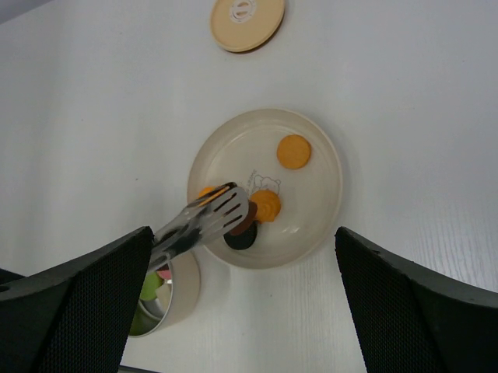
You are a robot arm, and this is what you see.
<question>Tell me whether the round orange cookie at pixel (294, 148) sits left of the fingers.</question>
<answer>No.</answer>
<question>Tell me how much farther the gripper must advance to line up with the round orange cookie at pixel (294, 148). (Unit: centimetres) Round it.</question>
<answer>Approx. 19 centimetres.</answer>
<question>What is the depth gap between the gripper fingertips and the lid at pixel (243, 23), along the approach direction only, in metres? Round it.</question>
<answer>It's 0.38 metres.</answer>
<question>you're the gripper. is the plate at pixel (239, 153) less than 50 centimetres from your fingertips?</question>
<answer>Yes.</answer>
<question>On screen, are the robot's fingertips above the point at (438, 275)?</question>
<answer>Yes.</answer>
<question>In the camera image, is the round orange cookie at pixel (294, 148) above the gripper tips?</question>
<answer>Yes.</answer>
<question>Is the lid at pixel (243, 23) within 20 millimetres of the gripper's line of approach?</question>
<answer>No.</answer>
